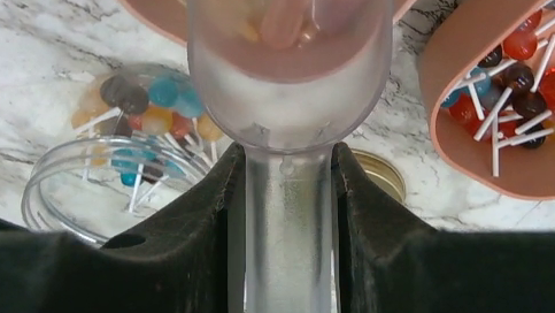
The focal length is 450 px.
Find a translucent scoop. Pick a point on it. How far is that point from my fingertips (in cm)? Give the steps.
Where the fingertips would meet: at (297, 151), depth ~ 14.9 cm
Translucent scoop: at (290, 20), depth ~ 13.1 cm
Forward = object depth - fingertip depth = 13.1 - 14.9 = -1.8 cm
Right of the fingertips ~ -0.1 cm
Down from the fingertips ~ -4.0 cm
Total distance = sqrt(forward**2 + right**2 + down**2) = sqrt((-1.8)**2 + (-0.1)**2 + (-4.0)**2) = 4.4 cm
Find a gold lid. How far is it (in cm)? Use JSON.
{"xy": [378, 168], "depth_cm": 25.4}
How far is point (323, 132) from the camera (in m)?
0.13
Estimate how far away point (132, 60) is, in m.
0.22
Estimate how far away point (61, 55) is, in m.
0.22
